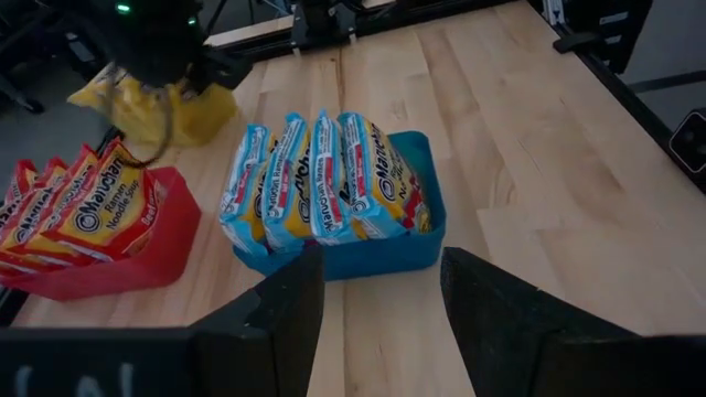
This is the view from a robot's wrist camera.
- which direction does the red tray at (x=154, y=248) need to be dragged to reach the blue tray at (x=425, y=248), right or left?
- Right
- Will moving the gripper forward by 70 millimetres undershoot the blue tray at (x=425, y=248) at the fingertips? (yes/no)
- Yes
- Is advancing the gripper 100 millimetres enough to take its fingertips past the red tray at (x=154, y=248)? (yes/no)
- No
